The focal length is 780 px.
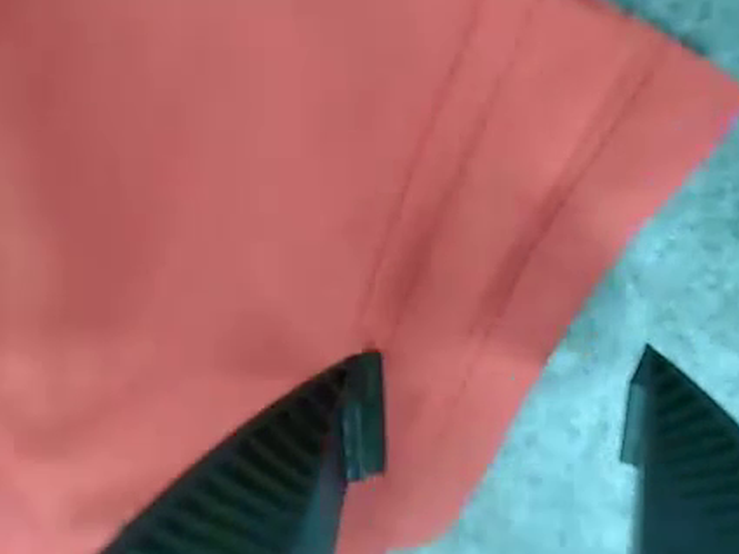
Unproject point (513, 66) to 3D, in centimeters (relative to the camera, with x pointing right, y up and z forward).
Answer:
(1.9, 2.8, 10.2)

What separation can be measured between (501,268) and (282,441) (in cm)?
4.0

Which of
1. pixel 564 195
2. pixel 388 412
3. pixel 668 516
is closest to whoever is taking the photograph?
pixel 668 516

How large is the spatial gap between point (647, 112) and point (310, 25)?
0.153 ft

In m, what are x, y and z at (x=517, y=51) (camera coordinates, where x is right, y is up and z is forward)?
(0.019, 0.030, 0.101)

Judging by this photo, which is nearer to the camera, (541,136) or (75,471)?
(541,136)

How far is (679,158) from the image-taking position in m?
0.108

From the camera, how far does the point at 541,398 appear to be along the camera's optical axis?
131mm

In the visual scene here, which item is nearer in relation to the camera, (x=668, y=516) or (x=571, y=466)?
(x=668, y=516)

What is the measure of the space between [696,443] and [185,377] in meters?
0.075

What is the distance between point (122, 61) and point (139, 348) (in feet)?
0.145

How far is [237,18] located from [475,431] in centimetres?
7.7

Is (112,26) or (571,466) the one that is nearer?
(112,26)

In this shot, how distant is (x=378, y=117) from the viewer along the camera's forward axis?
106 millimetres

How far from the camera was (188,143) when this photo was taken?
0.352 ft

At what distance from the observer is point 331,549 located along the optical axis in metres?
0.111

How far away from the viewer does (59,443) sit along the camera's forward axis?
0.131 metres

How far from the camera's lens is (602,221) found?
0.113m

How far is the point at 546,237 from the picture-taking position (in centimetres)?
11.4

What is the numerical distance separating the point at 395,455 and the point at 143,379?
4.4 centimetres

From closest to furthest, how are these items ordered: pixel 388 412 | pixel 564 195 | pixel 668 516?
pixel 668 516, pixel 564 195, pixel 388 412

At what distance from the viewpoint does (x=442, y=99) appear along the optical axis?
0.105 meters

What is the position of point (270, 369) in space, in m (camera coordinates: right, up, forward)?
(-0.015, -0.014, 0.124)
